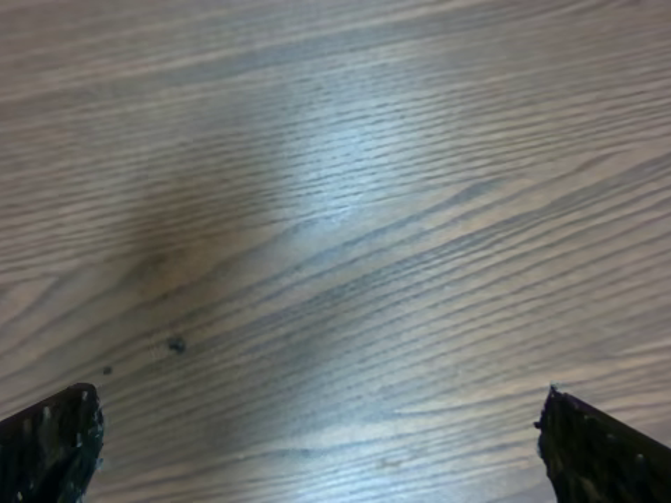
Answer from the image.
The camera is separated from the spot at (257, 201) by 244 millimeters.
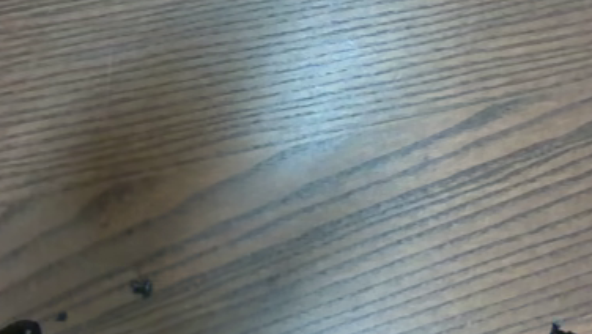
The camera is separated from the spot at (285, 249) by 246 millimeters.
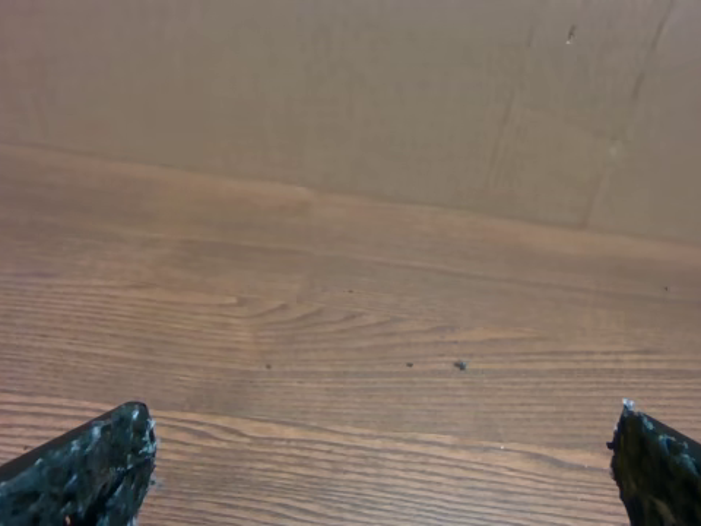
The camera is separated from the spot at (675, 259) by 574 millimeters.
